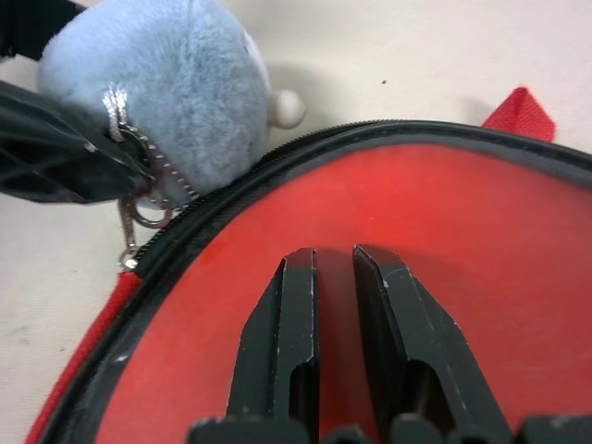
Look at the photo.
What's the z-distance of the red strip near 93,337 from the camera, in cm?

The camera is 10.3cm from the red strip near 93,337.

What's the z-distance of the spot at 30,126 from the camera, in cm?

The camera is 9.1cm from the spot at 30,126.

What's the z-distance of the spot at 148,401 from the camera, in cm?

The camera is 9.5cm from the spot at 148,401.

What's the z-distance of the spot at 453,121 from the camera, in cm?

The camera is 15.0cm from the spot at 453,121.

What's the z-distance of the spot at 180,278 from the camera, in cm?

The camera is 11.0cm from the spot at 180,278.

